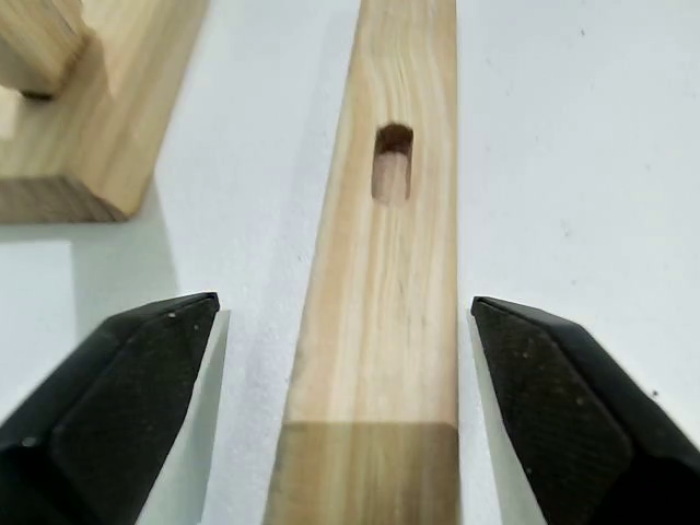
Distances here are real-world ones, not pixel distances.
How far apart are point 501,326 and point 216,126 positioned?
0.131 m

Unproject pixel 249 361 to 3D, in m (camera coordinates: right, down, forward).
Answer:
(-0.030, 0.024, 0.100)

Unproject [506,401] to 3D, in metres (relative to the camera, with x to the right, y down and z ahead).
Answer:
(0.039, 0.029, 0.081)

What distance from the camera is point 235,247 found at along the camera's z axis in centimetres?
11.6

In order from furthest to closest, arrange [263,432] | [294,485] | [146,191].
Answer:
[146,191], [263,432], [294,485]

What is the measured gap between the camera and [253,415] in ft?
0.310

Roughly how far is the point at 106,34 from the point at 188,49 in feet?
0.115

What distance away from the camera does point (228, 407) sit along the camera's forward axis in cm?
9.5

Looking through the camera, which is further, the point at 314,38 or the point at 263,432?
the point at 314,38

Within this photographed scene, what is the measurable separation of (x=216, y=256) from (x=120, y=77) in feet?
0.240

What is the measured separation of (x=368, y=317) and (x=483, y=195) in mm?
67

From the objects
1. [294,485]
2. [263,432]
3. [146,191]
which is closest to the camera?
[294,485]

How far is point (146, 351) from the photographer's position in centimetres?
6.8

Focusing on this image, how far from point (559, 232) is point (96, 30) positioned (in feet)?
0.612

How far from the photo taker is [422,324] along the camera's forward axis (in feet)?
0.276

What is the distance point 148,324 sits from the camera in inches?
2.72

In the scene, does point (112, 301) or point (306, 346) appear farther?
point (112, 301)

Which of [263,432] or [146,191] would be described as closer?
[263,432]

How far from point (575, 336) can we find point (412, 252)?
0.042 metres

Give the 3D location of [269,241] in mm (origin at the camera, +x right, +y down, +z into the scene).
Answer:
(-28, -14, 116)

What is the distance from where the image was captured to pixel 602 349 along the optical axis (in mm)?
64

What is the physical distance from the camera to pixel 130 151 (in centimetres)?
12.1

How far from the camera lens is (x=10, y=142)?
0.347 feet
